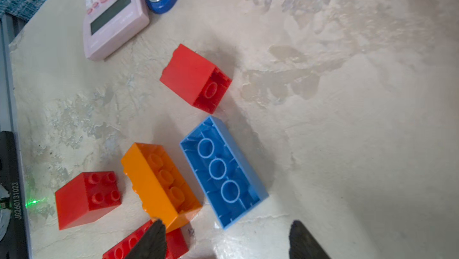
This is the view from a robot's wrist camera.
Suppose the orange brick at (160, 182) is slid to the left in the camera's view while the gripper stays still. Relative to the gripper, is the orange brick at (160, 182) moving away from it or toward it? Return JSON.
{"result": "away from it"}
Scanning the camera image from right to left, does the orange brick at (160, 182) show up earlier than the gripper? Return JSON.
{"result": "no"}
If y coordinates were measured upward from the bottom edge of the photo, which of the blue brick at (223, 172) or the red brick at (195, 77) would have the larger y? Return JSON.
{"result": "the red brick"}
